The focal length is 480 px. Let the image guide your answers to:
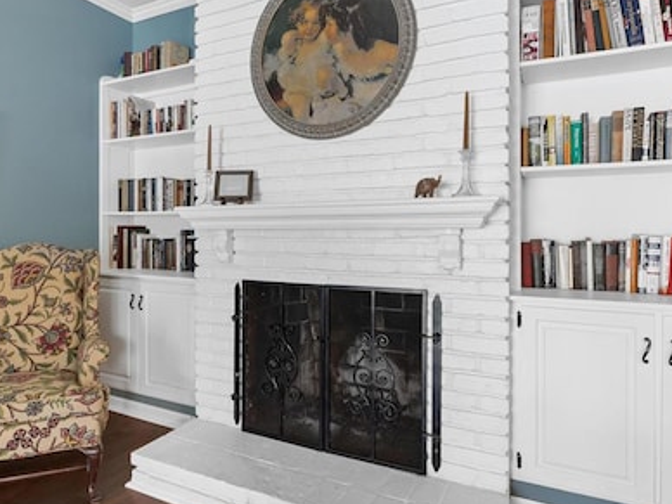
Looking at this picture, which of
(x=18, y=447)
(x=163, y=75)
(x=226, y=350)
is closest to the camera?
(x=18, y=447)

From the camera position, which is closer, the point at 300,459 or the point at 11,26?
the point at 300,459

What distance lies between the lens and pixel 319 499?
2001 mm

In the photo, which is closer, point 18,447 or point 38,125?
point 18,447

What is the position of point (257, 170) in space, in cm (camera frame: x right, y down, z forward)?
(-43, -44, 251)

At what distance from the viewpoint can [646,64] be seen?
218 centimetres

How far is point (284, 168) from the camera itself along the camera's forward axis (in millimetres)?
2448

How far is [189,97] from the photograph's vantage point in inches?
132

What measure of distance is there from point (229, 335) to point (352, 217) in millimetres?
974

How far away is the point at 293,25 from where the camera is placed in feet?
7.85

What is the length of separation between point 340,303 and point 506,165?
970mm

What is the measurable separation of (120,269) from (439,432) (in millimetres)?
2415

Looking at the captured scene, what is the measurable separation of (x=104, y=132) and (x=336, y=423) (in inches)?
103

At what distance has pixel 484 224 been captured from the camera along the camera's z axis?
209 cm

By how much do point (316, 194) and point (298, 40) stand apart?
79cm

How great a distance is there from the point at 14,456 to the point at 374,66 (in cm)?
236

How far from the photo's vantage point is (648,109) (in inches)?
87.5

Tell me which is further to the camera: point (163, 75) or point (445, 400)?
point (163, 75)

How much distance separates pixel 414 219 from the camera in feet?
6.84

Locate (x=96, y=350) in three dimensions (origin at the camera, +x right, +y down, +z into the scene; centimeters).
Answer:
(-118, 48, 228)

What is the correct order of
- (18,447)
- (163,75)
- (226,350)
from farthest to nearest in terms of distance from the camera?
(163,75), (226,350), (18,447)

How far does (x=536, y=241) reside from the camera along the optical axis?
234cm

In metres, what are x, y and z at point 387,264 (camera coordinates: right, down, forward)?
(0.23, 0.05, 2.26)
